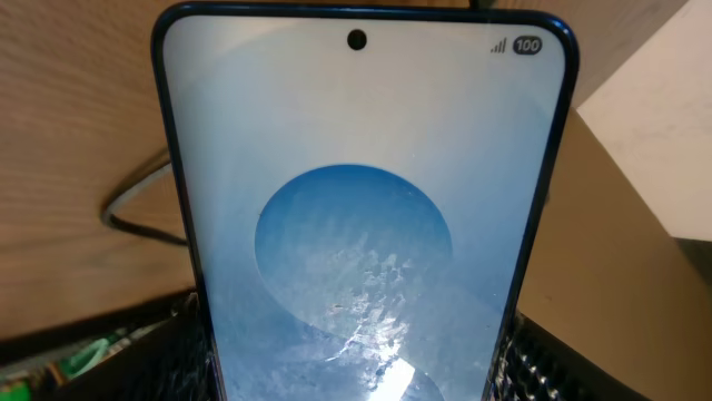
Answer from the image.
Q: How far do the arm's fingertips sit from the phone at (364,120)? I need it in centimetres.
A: 5.5 centimetres
